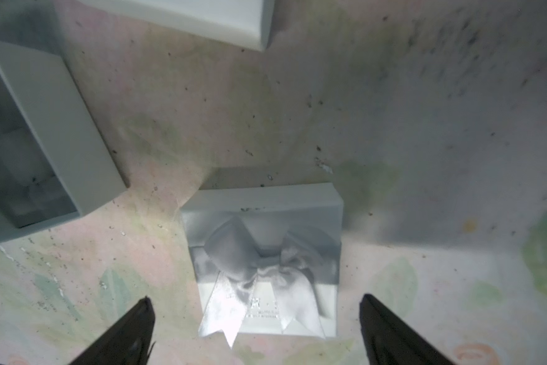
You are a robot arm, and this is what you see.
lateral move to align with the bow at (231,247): left: 1 centimetre
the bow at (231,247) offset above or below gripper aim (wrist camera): up: 2 centimetres
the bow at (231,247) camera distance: 10 centimetres
